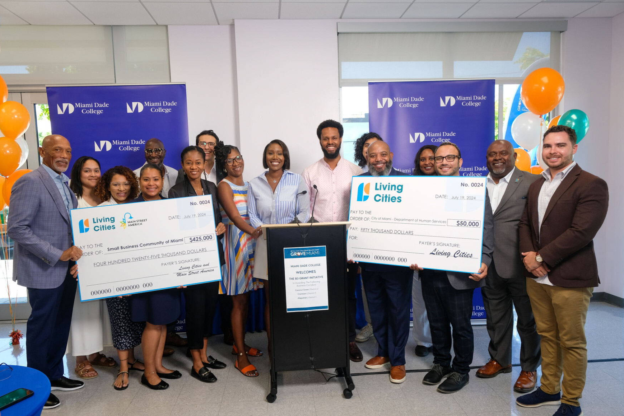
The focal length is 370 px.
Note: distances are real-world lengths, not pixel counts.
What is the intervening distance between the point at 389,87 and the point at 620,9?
3.09 metres

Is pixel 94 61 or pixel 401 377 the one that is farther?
pixel 94 61

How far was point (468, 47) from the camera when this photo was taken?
4.76 metres

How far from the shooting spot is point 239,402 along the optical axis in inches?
106

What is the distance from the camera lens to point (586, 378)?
9.65 feet

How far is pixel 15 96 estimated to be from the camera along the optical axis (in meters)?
4.52

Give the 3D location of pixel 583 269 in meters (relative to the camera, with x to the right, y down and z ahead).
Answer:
(1.68, 0.38, 2.30)

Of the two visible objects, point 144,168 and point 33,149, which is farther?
point 33,149

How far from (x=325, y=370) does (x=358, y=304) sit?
106 centimetres

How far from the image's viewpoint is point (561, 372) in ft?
8.48

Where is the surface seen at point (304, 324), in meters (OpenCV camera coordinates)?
(-0.05, 0.85, 2.70)

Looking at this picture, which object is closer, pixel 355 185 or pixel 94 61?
pixel 355 185

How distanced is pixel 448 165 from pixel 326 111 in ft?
7.28

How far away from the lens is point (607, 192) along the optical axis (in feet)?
7.45

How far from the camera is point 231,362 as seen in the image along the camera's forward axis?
336 centimetres

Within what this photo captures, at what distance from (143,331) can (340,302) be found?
1.55 metres

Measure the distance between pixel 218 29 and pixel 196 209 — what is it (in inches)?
111

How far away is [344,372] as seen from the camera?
112 inches

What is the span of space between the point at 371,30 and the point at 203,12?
6.59 feet

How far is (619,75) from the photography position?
15.2 ft

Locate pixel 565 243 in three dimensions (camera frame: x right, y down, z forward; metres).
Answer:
(1.56, 0.22, 2.29)
